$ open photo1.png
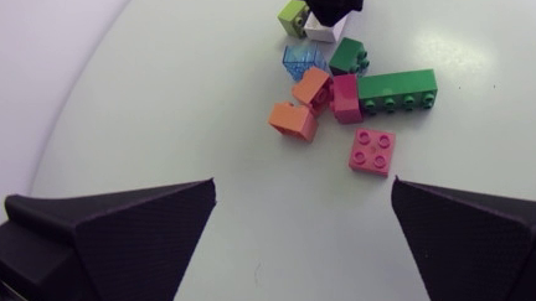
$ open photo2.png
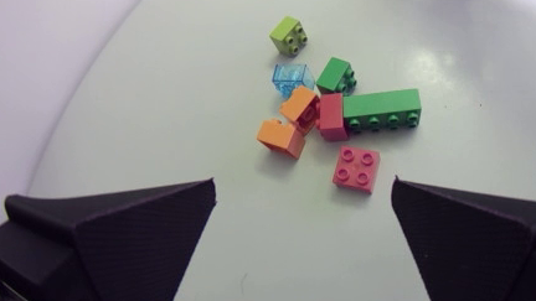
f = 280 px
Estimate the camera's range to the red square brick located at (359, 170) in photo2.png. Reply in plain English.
The range from the camera to the red square brick located at (359, 170) in photo2.png is 21.4cm.
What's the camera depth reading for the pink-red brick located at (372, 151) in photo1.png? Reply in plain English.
Relative to the camera, the pink-red brick located at (372, 151) in photo1.png sits at a depth of 20.9cm.
